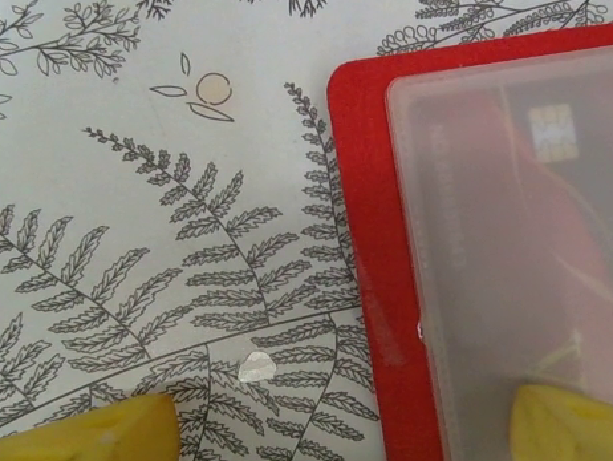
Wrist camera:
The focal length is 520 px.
Which lies at a shorter distance from the camera: the red card at (556, 133) or the point at (551, 399)?

Closer: the point at (551, 399)

What's the 3D distance the red card at (556, 133) to the point at (518, 121)?

Roughly 0.3 inches in a straight line.

Report the depth value at the point at (520, 245).

It's 4.0 inches away.

The point at (3, 275) closer than 7 inches to the lens?

yes

Where along the depth axis is the point at (470, 223), counting from the camera?

Somewhere near 4.0 inches.

what is distance of the point at (518, 121) to the camera

That's 4.1 inches.

